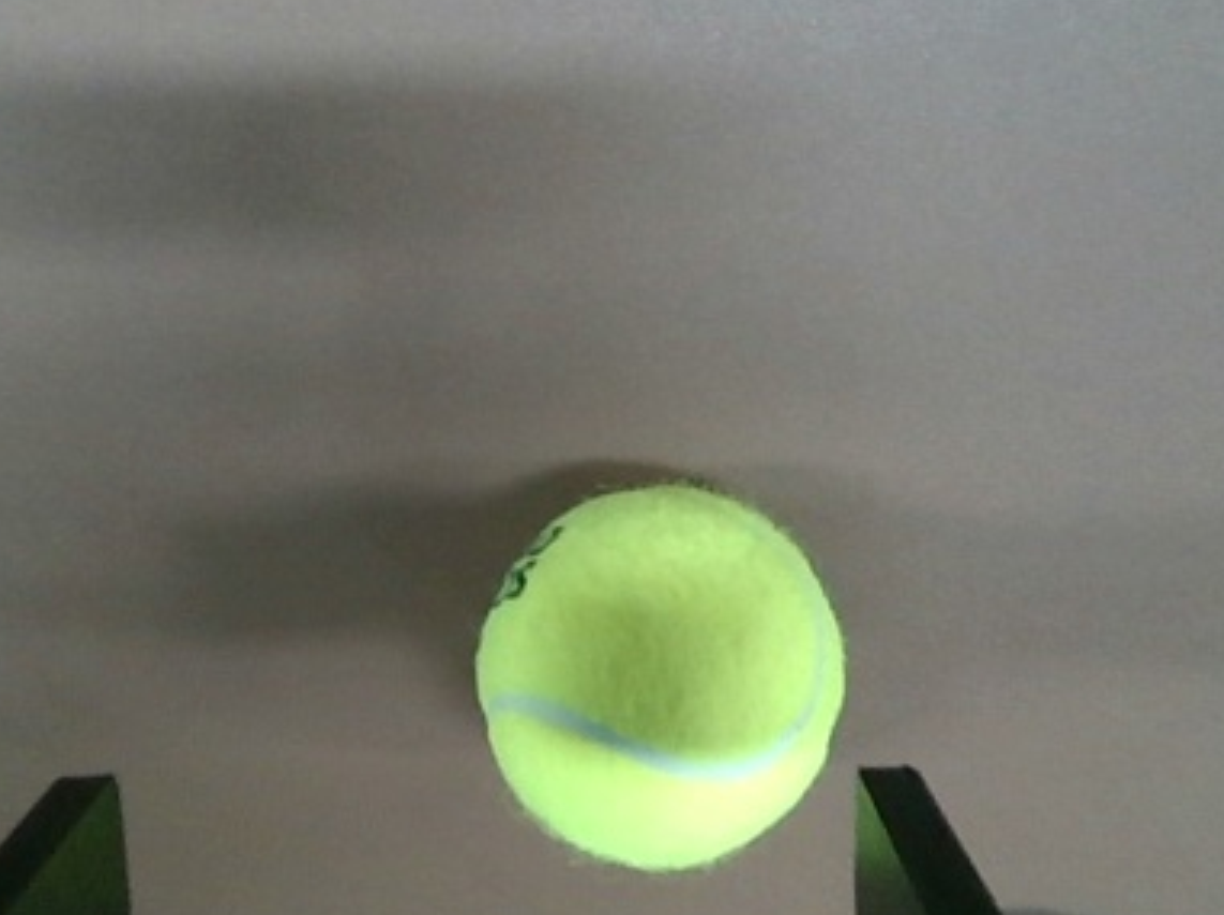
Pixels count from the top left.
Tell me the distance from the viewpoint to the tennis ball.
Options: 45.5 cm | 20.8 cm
20.8 cm

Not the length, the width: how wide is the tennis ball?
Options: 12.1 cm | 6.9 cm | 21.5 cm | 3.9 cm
6.9 cm

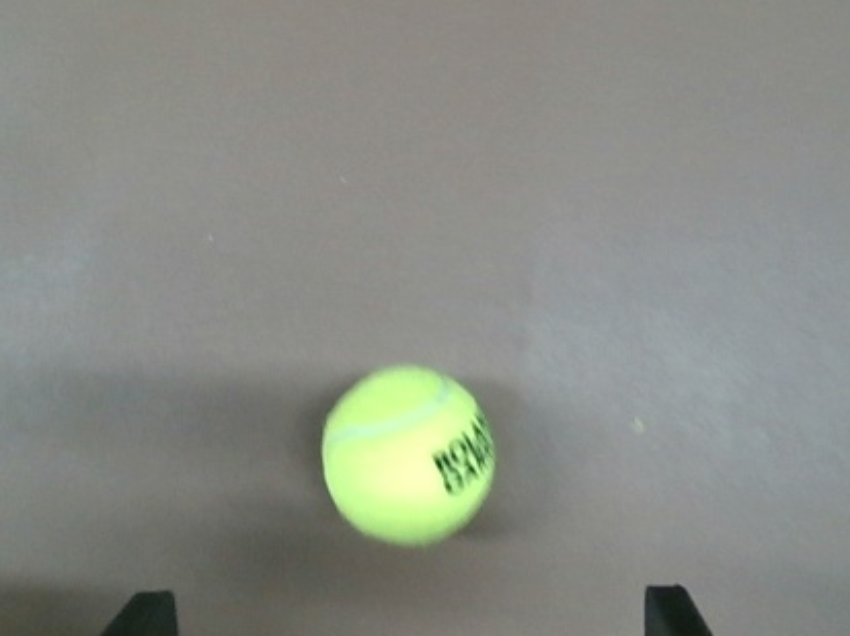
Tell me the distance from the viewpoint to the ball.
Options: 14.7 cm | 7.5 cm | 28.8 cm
28.8 cm

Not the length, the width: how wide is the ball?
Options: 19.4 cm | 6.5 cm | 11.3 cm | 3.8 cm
6.5 cm

